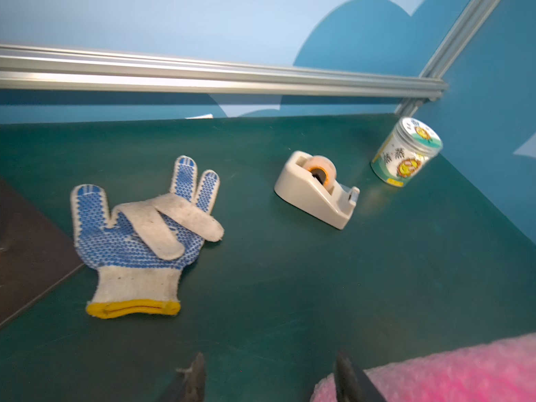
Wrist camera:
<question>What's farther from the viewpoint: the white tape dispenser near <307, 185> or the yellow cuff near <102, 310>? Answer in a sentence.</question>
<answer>Of the white tape dispenser near <307, 185> and the yellow cuff near <102, 310>, the one sitting further away is the white tape dispenser.</answer>
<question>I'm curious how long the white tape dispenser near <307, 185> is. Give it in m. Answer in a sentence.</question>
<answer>The span of the white tape dispenser near <307, 185> along its longest direction is 0.11 m.</answer>
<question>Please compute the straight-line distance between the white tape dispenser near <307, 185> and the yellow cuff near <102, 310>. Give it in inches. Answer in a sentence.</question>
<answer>The yellow cuff near <102, 310> lies at a distance from the white tape dispenser near <307, 185> of about 9 in.</answer>
